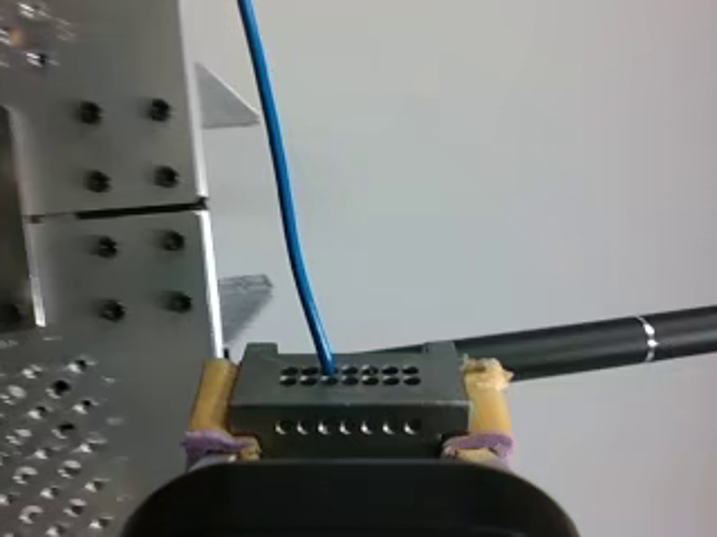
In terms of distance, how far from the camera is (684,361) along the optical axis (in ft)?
1.386

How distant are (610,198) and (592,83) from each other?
0.065 meters

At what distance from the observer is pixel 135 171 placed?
12.07 inches

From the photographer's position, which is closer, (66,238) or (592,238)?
(66,238)

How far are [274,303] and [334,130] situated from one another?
0.322 ft

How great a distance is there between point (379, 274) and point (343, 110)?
90 millimetres

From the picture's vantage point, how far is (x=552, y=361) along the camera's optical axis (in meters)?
0.399

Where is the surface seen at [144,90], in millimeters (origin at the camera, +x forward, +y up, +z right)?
(305, 80, -96)

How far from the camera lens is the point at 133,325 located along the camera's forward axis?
0.312 meters

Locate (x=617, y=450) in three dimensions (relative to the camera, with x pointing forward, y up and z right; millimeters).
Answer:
(417, -112, 159)

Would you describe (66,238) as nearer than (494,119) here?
Yes

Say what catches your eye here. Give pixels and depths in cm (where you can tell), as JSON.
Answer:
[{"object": "black rod", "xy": [637, 334], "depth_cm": 41.4}, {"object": "blue cable", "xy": [283, 189]}]

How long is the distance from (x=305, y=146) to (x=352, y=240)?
0.056m

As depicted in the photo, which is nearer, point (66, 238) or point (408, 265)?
point (66, 238)

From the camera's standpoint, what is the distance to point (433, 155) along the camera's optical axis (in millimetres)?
368

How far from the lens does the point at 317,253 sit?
14.39 inches

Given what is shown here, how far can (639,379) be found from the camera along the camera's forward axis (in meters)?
0.416

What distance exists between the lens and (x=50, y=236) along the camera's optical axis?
11.83 inches
